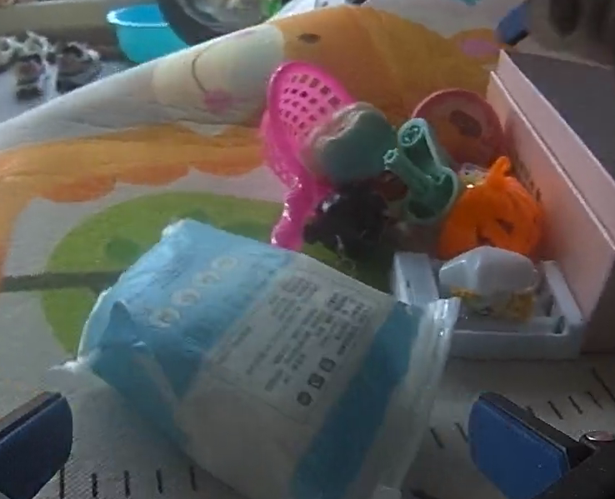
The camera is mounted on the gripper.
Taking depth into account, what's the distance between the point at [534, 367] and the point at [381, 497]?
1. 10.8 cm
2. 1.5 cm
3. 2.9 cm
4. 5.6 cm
1
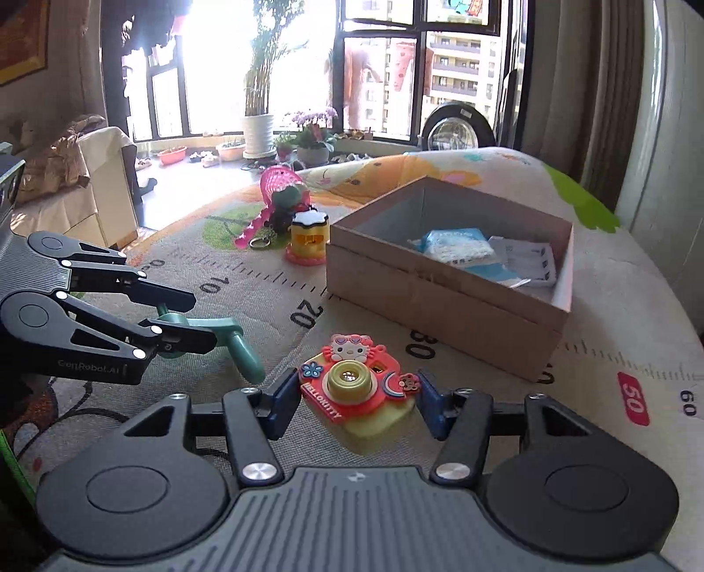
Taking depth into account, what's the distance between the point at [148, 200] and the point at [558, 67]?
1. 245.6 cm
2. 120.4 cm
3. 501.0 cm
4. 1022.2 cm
1
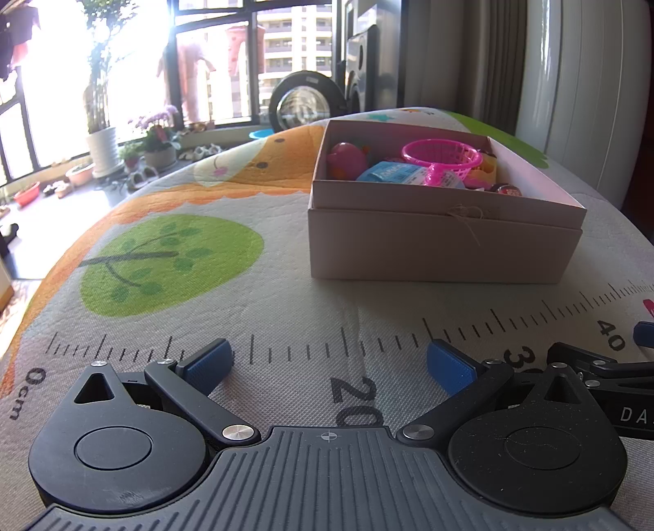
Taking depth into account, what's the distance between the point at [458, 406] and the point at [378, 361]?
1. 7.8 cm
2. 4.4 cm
1
